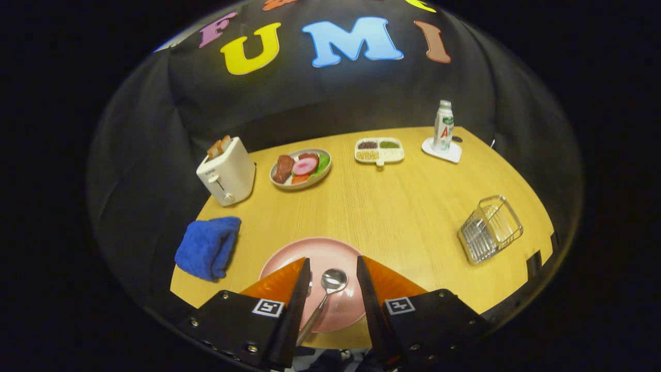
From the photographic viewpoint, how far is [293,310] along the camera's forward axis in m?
0.066

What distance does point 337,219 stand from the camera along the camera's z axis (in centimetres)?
36.8

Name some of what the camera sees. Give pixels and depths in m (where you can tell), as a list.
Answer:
- bottle [443, 126]: 0.408 m
- divided snack tray [378, 150]: 0.534 m
- wire cutlery holder [489, 228]
- blue cloth [208, 247]: 0.278 m
- pink plate [315, 253]: 0.298 m
- white toaster [227, 173]: 0.399 m

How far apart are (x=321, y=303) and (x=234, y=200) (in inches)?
16.15

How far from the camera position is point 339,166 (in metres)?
0.528

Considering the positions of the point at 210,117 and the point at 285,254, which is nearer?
the point at 285,254

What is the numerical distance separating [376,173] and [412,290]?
16.30 inches

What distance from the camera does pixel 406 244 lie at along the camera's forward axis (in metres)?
0.284

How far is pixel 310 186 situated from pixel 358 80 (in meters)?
0.507

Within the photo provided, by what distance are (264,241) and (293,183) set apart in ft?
0.647

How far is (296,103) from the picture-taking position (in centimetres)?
60.0

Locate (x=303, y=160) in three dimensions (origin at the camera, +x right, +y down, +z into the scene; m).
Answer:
(-0.100, -0.121, 0.538)

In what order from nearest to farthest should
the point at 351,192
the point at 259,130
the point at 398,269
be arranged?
1. the point at 398,269
2. the point at 351,192
3. the point at 259,130

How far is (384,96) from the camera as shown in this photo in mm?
570

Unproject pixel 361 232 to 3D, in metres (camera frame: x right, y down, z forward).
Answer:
(0.053, 0.092, 0.329)

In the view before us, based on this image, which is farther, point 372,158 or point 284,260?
point 372,158

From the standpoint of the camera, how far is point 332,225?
0.357 m

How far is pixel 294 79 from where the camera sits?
0.506 m
